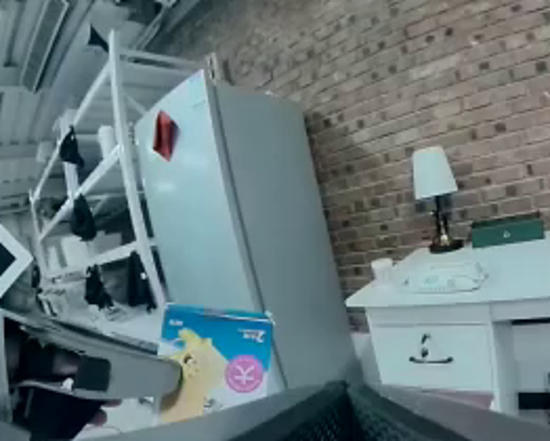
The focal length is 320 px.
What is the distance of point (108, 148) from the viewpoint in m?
1.642

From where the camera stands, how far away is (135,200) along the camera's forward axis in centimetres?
143.2

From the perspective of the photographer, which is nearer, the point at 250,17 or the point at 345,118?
the point at 345,118

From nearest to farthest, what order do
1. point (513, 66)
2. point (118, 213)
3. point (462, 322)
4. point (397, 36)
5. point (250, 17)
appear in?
1. point (462, 322)
2. point (513, 66)
3. point (397, 36)
4. point (250, 17)
5. point (118, 213)

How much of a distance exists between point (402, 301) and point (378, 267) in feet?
0.447

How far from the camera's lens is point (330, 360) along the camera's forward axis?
1357 mm

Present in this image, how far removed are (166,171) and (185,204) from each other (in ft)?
0.578

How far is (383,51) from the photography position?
1256 millimetres

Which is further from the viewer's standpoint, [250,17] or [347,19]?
[250,17]

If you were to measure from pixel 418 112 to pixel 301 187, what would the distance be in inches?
23.91

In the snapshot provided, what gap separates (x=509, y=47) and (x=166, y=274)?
5.589ft

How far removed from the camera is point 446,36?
1.064 m

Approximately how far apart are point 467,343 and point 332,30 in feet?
4.831

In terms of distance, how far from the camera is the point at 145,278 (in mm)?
1408

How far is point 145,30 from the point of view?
224.3cm

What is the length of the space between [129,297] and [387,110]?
141.7cm

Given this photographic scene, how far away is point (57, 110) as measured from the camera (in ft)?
9.529

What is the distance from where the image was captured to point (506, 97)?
37.39 inches

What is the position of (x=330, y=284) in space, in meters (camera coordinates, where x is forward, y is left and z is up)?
(1.457, -0.256, -0.303)

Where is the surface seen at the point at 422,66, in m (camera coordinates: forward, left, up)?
(1.152, -0.598, 0.658)

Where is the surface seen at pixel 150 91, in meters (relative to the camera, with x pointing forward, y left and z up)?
(1.733, 0.725, 0.721)

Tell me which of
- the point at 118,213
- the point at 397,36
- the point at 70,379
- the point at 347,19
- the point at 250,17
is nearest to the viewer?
the point at 70,379
